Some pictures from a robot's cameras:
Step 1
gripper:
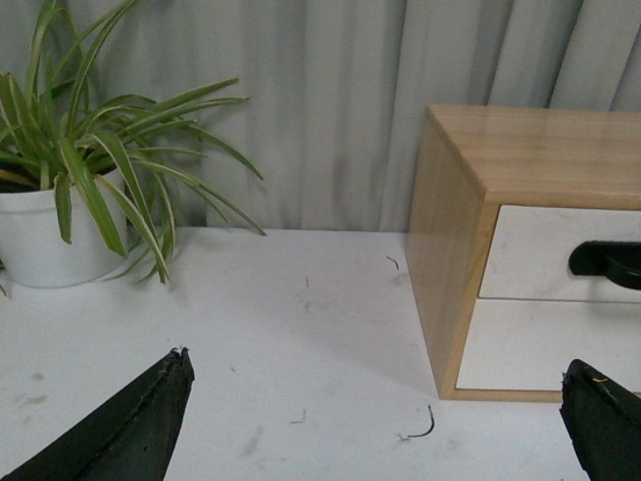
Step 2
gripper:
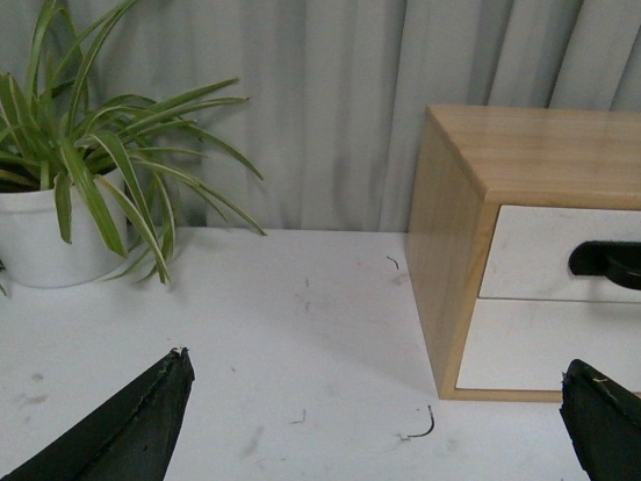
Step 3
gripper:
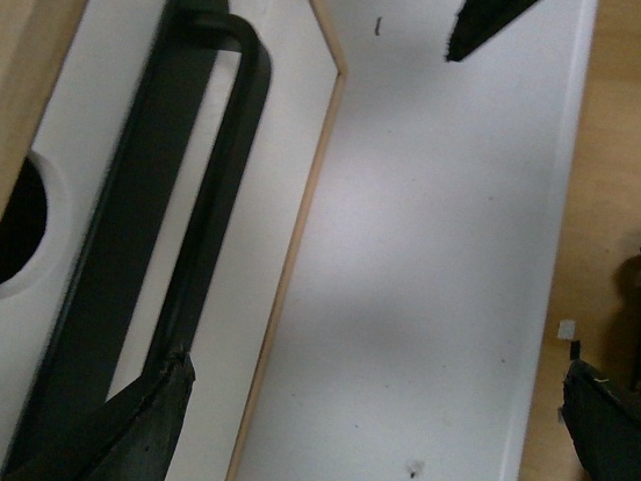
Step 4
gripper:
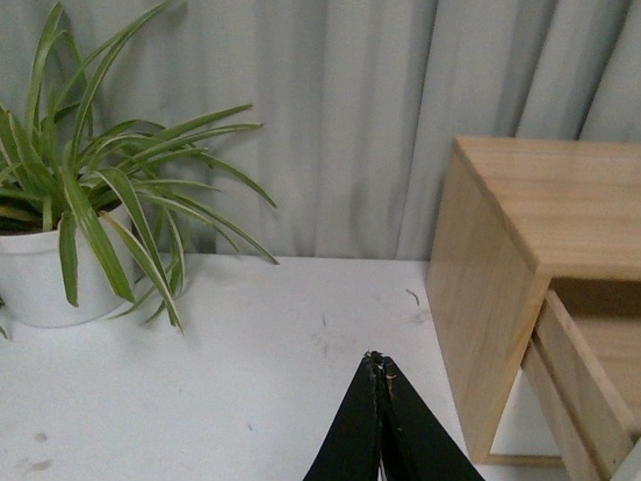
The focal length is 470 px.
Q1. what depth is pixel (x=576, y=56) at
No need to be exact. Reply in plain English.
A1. Pixel (x=576, y=56) is at a depth of 51cm.

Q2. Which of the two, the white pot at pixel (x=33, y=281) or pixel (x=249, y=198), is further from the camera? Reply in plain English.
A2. Between the white pot at pixel (x=33, y=281) and pixel (x=249, y=198), the object deeper in the scene is pixel (x=249, y=198).

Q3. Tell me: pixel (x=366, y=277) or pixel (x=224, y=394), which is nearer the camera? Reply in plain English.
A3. Out of pixel (x=366, y=277) and pixel (x=224, y=394), closest to the camera is pixel (x=224, y=394).

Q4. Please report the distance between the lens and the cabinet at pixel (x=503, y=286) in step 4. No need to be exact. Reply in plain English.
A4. From where the picture was taken, the cabinet at pixel (x=503, y=286) in step 4 is about 34cm away.

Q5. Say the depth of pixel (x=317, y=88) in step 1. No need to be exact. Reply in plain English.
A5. Pixel (x=317, y=88) in step 1 lies at roughly 59cm from the camera.

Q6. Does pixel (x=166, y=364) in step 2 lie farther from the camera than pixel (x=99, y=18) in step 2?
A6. no

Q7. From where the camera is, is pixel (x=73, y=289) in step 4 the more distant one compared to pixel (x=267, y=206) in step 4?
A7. no

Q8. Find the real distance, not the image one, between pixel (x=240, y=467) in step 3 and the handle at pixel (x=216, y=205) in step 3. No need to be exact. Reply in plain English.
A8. The distance of pixel (x=240, y=467) in step 3 from the handle at pixel (x=216, y=205) in step 3 is about 21cm.

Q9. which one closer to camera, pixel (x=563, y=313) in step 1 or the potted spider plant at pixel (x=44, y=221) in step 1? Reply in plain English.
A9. Looking at pixel (x=563, y=313) in step 1 and the potted spider plant at pixel (x=44, y=221) in step 1, the camera sits closer to pixel (x=563, y=313) in step 1.

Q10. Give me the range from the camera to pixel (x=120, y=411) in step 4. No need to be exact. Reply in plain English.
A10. Judging by eye, pixel (x=120, y=411) in step 4 is 43cm from the camera.

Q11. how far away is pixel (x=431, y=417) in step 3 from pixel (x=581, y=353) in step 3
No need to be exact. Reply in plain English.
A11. In the real scene, pixel (x=581, y=353) in step 3 and pixel (x=431, y=417) in step 3 are separated by 78cm, point to point.

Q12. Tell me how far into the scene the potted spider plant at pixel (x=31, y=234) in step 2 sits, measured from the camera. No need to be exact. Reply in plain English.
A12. The potted spider plant at pixel (x=31, y=234) in step 2 lies at roughly 51cm from the camera.

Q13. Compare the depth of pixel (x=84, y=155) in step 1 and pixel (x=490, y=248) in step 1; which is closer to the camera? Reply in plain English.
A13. Out of pixel (x=84, y=155) in step 1 and pixel (x=490, y=248) in step 1, closest to the camera is pixel (x=490, y=248) in step 1.

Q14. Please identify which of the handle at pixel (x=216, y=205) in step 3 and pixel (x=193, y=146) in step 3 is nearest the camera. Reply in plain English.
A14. Between the handle at pixel (x=216, y=205) in step 3 and pixel (x=193, y=146) in step 3, the lens is nearest to the handle at pixel (x=216, y=205) in step 3.

